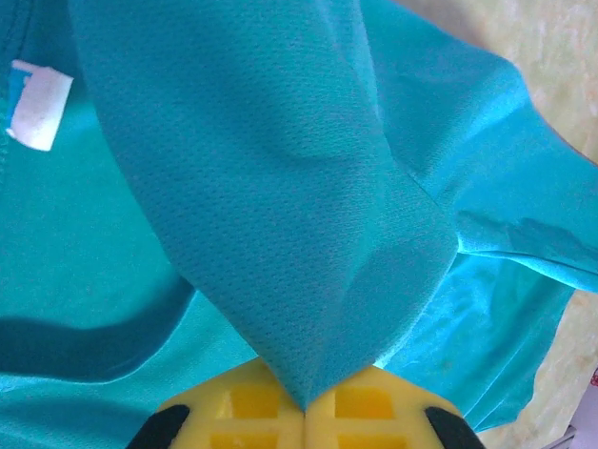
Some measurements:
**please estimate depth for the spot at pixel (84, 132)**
About 13.3 centimetres.

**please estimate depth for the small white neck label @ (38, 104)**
About 12.1 centimetres.

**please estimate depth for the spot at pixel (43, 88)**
About 12.1 centimetres.

